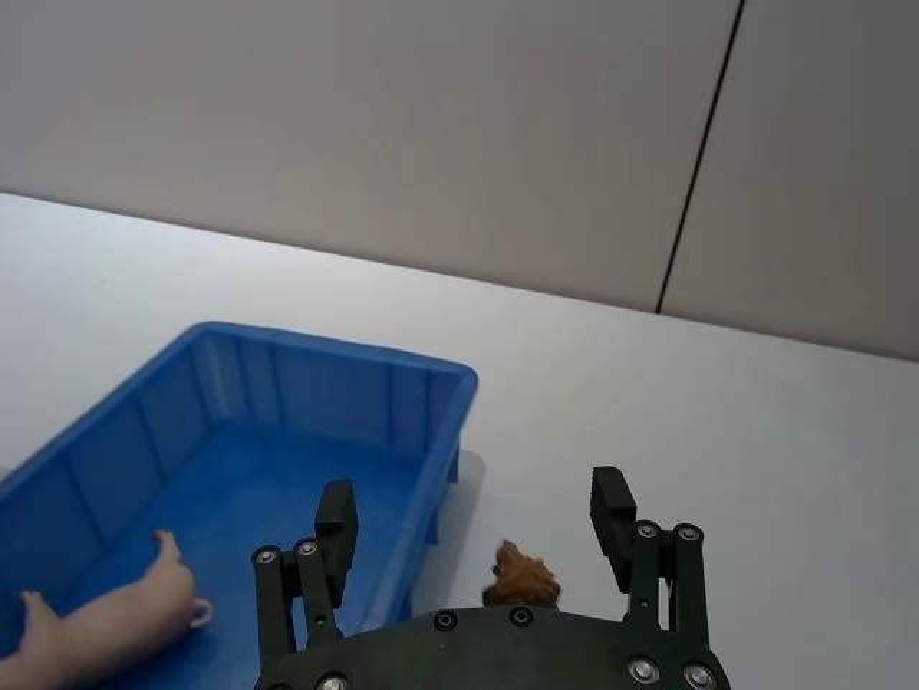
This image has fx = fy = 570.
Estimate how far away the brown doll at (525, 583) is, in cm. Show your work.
True size ≈ 2.7 cm
Edge pixels: (493, 572), (559, 595)
Size in the image = √((559 − 493)² + (595 − 572)²) = 70 px
Depth = focal length × true size ÷ size in the image = 570 × 2.7 ÷ 70 = 22.0 cm
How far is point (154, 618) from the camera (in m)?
0.238
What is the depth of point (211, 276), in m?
0.538
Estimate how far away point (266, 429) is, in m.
0.366
